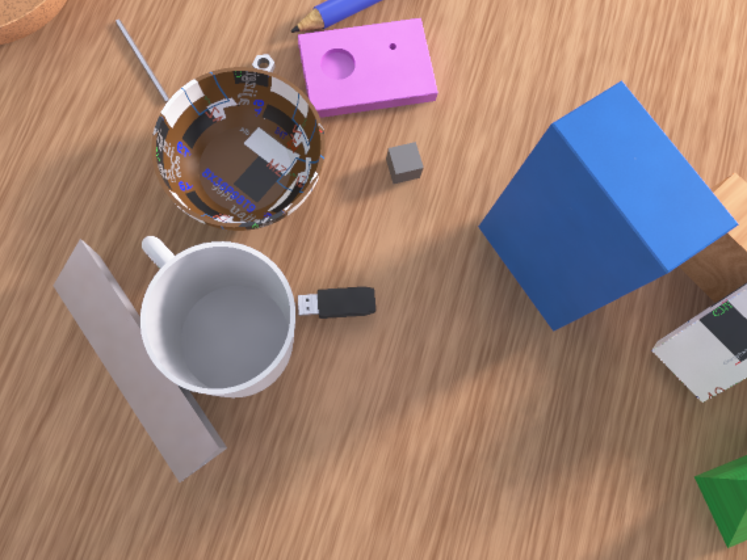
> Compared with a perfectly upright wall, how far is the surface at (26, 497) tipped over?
90°
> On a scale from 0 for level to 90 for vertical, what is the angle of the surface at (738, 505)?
90°
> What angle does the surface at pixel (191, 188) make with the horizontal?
49°
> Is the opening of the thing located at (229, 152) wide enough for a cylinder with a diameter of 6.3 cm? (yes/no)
Yes
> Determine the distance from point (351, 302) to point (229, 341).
7.7 cm
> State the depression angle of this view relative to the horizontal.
76°
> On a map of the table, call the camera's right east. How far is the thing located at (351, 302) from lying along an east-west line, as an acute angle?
5°
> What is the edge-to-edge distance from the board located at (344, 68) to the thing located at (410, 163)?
3.4 cm
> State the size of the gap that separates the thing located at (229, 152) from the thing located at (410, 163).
4.5 cm
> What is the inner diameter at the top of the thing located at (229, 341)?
7.2 cm
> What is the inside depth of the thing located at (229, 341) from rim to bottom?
7.7 cm
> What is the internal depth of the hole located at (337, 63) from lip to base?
0.6 cm
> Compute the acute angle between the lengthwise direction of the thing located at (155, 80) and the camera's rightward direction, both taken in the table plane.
57°
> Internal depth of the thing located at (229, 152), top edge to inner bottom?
3.8 cm
